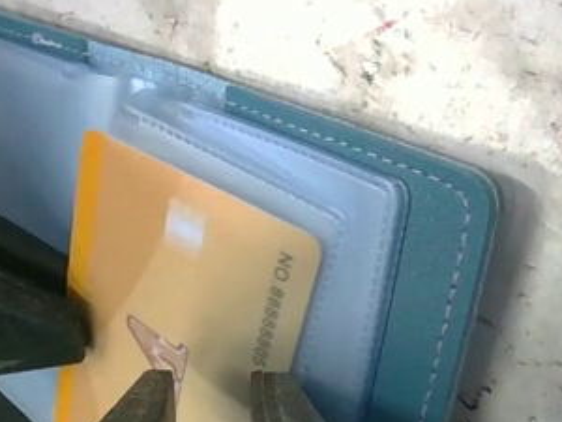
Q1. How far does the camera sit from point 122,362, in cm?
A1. 17.0 cm.

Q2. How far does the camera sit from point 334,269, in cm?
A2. 13.7 cm.

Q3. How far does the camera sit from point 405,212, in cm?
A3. 12.8 cm.

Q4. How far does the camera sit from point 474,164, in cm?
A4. 12.5 cm.

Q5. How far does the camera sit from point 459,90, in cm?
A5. 12.5 cm.

